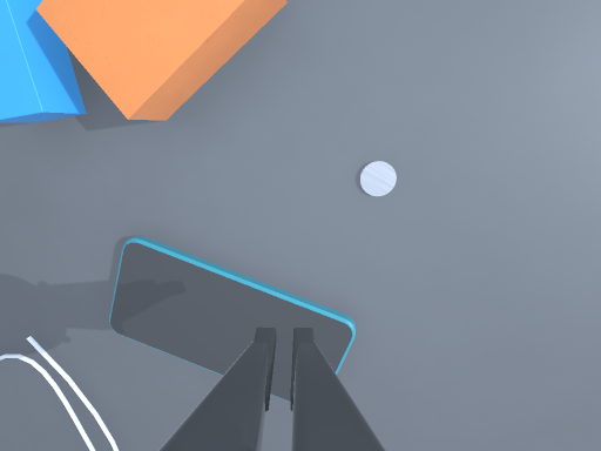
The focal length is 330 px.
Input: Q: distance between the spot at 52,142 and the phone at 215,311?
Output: It comes to 140 mm.
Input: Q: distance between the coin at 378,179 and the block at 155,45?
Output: It comes to 120 mm.
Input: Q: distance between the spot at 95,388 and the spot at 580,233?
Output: It comes to 331 mm.
